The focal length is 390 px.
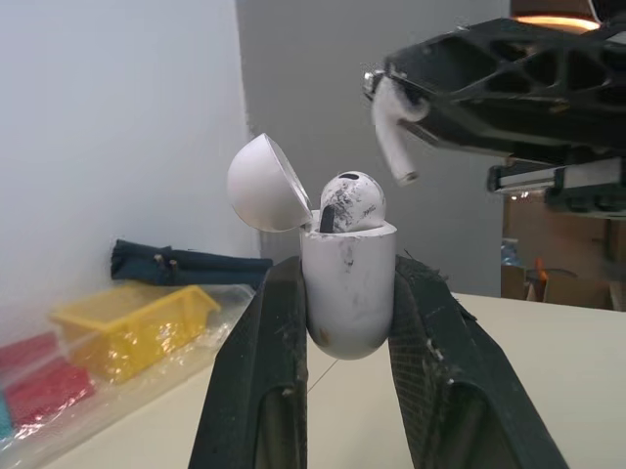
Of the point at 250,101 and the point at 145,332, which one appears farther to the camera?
the point at 250,101

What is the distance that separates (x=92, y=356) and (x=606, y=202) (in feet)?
1.60

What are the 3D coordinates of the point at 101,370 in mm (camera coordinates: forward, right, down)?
(413, -238, 147)

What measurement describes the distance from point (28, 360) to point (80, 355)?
61mm

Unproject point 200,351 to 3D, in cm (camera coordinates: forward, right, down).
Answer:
(46.7, -14.4, 14.1)

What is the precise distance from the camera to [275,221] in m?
0.08

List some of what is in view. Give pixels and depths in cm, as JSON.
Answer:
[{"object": "white earbud case", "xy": [349, 283], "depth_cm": 7.6}]

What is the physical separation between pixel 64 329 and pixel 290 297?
516 millimetres

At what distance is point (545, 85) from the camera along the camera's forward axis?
7.3cm

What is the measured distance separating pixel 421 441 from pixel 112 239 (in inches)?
25.84

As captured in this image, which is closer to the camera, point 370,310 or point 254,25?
point 370,310

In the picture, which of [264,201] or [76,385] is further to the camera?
[76,385]

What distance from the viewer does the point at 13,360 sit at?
1.409ft

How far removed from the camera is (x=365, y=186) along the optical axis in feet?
0.27

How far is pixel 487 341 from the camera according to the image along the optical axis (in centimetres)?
6.5

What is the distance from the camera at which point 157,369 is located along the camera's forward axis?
0.43 meters

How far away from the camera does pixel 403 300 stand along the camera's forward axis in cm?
7.7

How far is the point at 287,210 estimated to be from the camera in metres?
0.08
